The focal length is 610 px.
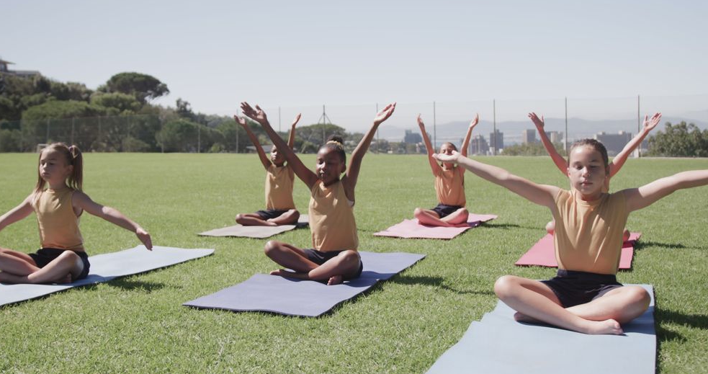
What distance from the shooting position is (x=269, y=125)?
583cm

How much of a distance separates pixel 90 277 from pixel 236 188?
10379 millimetres

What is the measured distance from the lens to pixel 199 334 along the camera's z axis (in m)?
4.42

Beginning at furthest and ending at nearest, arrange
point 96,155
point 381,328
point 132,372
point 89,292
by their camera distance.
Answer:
point 96,155 → point 89,292 → point 381,328 → point 132,372

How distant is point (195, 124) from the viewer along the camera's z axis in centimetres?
4136

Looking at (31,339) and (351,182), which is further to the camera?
(351,182)

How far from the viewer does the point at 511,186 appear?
4457 mm

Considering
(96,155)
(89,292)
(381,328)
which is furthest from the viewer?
(96,155)

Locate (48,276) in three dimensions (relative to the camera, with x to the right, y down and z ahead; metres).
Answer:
(-2.93, 0.86, 5.86)

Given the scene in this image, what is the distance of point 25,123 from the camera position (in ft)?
143

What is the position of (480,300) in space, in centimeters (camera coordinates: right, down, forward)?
(108, 96, 525)

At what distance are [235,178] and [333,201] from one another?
569 inches

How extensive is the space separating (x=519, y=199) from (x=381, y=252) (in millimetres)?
6256

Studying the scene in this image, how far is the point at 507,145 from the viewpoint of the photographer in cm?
3518

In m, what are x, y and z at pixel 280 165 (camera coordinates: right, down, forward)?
(-1.20, -0.35, 10.01)

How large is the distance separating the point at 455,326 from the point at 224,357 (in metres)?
1.70

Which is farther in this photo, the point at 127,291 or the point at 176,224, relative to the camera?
the point at 176,224

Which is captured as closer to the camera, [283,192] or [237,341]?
[237,341]

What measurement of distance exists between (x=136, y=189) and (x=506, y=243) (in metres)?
11.6

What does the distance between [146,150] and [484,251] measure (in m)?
39.0

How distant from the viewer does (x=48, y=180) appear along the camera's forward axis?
615cm

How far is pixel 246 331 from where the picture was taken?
14.7 feet

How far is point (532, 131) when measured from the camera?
3594 cm
